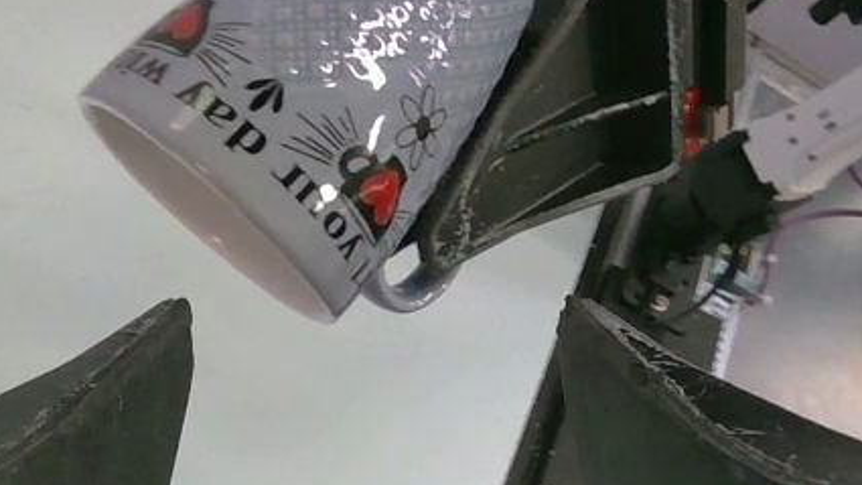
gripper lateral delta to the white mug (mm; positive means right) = -15
